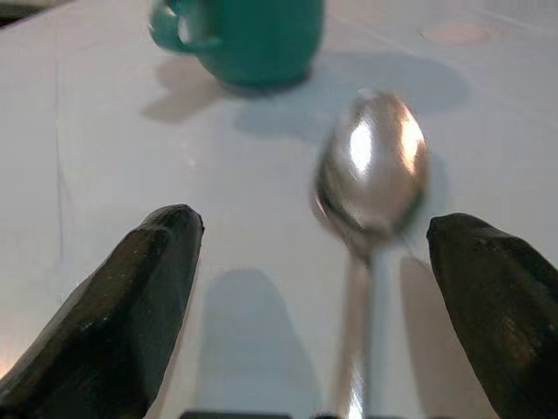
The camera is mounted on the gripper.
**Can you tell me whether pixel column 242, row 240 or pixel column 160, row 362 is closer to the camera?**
Pixel column 160, row 362

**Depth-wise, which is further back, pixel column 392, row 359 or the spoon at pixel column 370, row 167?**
The spoon at pixel column 370, row 167

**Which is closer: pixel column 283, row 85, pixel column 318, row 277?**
Pixel column 318, row 277

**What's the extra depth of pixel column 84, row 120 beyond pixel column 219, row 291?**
About 73 mm

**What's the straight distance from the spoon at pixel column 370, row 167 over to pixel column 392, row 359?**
About 62 mm

